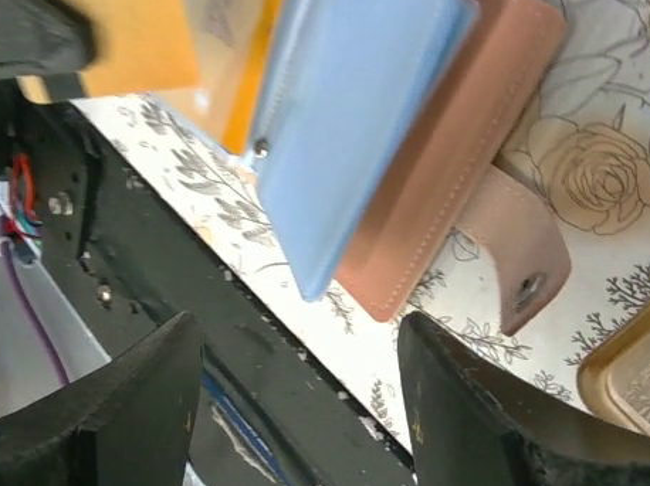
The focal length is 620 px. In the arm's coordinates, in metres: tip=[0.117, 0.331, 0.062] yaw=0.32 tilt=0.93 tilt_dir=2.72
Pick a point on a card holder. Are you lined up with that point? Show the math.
Card holder: at (378, 20)
Where the gripper would land if lowered straight down: (420, 275)
Gap right in the image ≈ -0.006 m
Gap up in the image ≈ 0.071 m
Image right, in the arm's axes = (cos(yaw), sin(yaw)) = (cos(0.32), sin(0.32)) = (0.949, 0.315)
Image up, in the arm's axes = (-sin(yaw), cos(yaw)) = (-0.315, 0.949)
Move = gap right × image right + gap up × image up = -0.006 × (0.949, 0.315) + 0.071 × (-0.315, 0.949) = (-0.028, 0.065) m
Goal = tip + move = (0.117, 0.331) + (-0.028, 0.065) = (0.089, 0.396) m
Length of the move = √((-0.028)² + 0.065²) = 0.071 m
Lined up (within 0.02 m)? 0.071 ≥ 0.02, so no
